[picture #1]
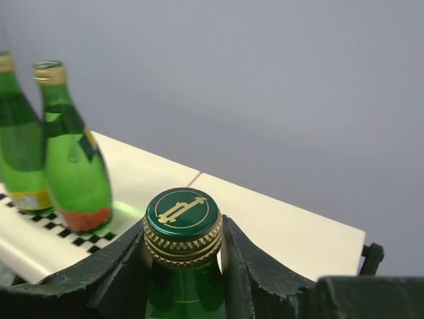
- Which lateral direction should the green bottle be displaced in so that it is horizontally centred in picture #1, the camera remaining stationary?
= right
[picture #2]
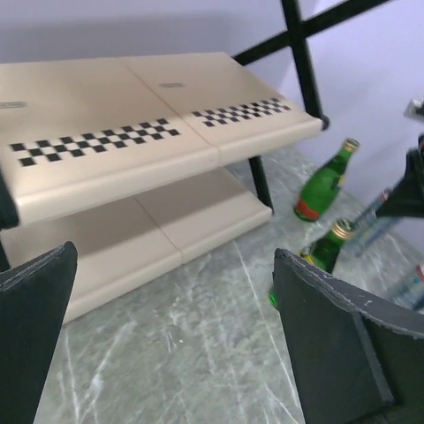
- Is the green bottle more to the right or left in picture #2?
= right
